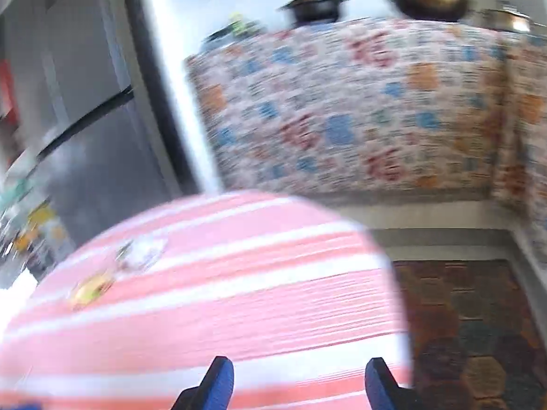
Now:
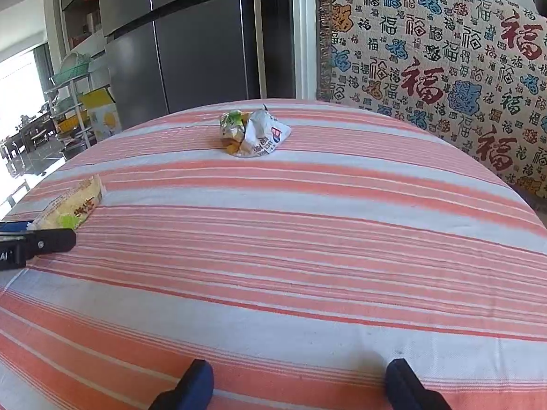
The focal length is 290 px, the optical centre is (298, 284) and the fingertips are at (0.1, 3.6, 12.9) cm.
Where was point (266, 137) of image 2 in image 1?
[148, 255]
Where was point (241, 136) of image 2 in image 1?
[127, 263]
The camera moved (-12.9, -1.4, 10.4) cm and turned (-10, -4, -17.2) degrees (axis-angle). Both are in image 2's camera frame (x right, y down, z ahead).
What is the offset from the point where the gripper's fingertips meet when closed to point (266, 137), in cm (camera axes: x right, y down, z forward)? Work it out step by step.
Match in image 1: (148, 255)
Lens distortion: too large to triangulate
Depth ≈ 22.8 cm
Right of the camera ≈ -2.8 cm
Down from the camera ≈ -12.8 cm
Offset = (right, down, depth) - fingertips = (-2.8, -12.8, 22.8) - (0.1, 3.6, 12.9) = (-2.9, -16.4, 9.9) cm
Would closing now pinch that exact spot? no
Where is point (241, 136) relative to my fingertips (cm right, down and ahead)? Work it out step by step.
Match in image 1: (127, 263)
Lens distortion: too large to triangulate
Depth ≈ 22.3 cm
Right of the camera ≈ -4.9 cm
Down from the camera ≈ -12.7 cm
Offset = (right, down, depth) - fingertips = (-4.9, -12.7, 22.3) - (0.1, 3.6, 12.9) = (-5.0, -16.3, 9.4) cm
Would closing now pinch that exact spot? no
